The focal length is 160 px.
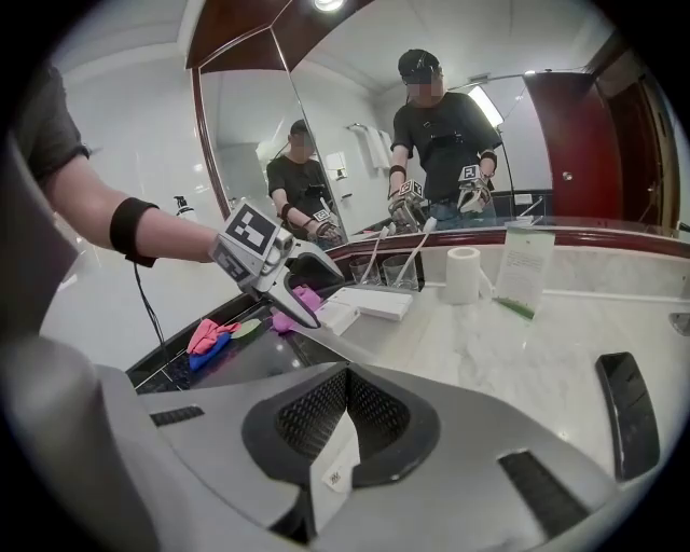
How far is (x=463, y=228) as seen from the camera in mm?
297

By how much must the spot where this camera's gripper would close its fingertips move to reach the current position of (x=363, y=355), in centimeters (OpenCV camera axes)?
(3.1, 5.7, 11.6)

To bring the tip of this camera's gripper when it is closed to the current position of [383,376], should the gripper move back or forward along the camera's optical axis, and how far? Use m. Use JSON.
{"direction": "back", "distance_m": 0.022}

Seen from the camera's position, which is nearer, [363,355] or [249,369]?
[363,355]

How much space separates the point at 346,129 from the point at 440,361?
4.545ft

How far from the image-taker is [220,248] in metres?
0.157

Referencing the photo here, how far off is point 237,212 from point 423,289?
41.1 centimetres

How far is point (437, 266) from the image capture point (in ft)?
1.197

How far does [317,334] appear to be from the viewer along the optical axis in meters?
0.288

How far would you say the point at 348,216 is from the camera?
95.9 cm

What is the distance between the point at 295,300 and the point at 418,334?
21.6 centimetres

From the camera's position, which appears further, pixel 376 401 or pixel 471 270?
pixel 471 270

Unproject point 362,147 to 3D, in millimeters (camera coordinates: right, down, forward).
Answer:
(118, -1002, 1031)

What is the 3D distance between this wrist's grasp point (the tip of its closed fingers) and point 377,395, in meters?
0.042

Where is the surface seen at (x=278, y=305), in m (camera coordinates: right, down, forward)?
(-0.097, 0.037, 0.217)

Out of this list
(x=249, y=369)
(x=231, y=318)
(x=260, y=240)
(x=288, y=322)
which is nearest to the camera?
(x=260, y=240)

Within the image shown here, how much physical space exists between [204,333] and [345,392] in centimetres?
56.8

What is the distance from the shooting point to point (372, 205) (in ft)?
3.731

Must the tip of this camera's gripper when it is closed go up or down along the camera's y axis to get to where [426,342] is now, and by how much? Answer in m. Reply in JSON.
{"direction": "down", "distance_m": 0.054}

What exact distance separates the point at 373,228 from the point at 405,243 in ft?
2.720

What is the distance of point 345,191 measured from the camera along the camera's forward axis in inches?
33.65

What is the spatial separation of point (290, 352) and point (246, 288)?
0.646 ft

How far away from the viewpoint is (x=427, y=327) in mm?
279

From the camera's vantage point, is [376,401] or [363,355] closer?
[376,401]

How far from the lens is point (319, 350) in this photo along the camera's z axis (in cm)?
31.4

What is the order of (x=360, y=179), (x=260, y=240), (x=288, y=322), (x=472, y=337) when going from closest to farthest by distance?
1. (x=260, y=240)
2. (x=472, y=337)
3. (x=288, y=322)
4. (x=360, y=179)

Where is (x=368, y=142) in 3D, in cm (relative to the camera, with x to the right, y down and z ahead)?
(16.3, -106.4, 104.3)
